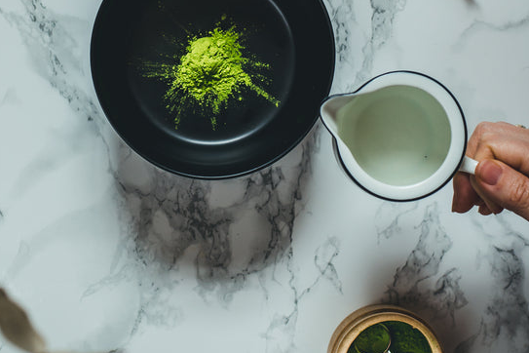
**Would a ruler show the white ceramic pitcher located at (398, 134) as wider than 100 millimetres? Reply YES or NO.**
NO

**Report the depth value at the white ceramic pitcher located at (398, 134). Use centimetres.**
That's 45.9 centimetres.

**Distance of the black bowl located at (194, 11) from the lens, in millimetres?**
Estimated at 493 millimetres.

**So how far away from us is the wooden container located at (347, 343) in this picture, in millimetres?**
It's about 473 millimetres away.

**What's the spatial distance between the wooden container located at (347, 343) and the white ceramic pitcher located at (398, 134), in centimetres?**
Somewhere around 11.1 centimetres.

